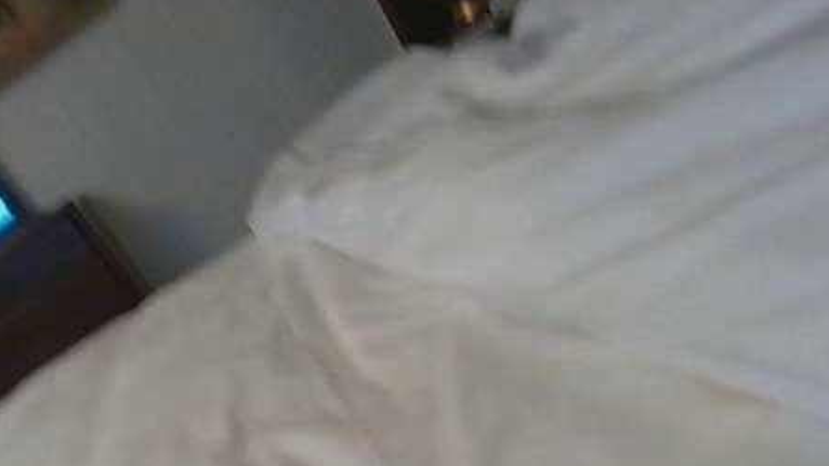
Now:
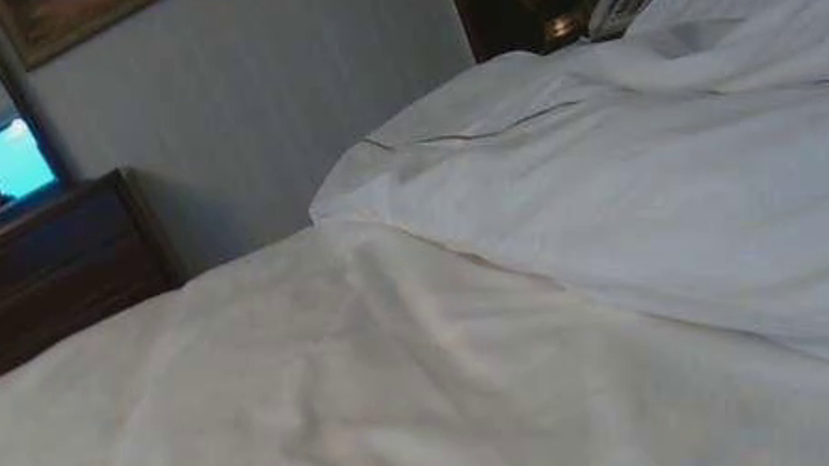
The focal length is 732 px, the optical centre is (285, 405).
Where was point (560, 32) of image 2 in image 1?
[467, 13]
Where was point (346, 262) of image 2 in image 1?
[273, 276]
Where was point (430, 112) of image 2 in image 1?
[343, 119]
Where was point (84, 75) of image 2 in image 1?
[24, 109]
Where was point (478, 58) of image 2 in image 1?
[402, 39]
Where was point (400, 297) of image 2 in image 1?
[315, 308]
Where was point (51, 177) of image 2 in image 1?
[7, 212]
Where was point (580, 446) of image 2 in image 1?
[430, 430]
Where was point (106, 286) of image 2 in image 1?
[75, 312]
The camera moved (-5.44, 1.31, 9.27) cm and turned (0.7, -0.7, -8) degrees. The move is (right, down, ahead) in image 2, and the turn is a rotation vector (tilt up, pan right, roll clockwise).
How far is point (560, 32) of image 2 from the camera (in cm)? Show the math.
In image 1: (467, 13)
Lens distortion: small
Corrected for the turn = (467, 13) rotated by (-0.7, 0.7, 8) degrees = (527, 53)
Disparity in x = 527 - 560 = -33 px
Pixels from centre = 527 - 285 = 242 px
Depth = (focal length × move right - pixels from centre × move ahead) / disparity = (732 × (-5.44) - 242 × 9.27) / (-33) = (-3982.08 - 2243.34) / (-33) = -6225.42 / (-33) = 188.6 cm
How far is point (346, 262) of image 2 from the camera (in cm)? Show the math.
In image 1: (273, 276)
Lens distortion: small
Corrected for the turn = (273, 276) rotated by (-0.7, 0.7, 8) degrees = (299, 285)
Disparity in x = 299 - 346 = -47 px
Pixels from centre = 299 - 285 = 14 px
Depth = (focal length × move right - pixels from centre × move ahead) / disparity = (732 × (-5.44) - 14 × 9.27) / (-47) = (-3982.08 - 129.78) / (-47) = -4111.86 / (-47) = 87.5 cm
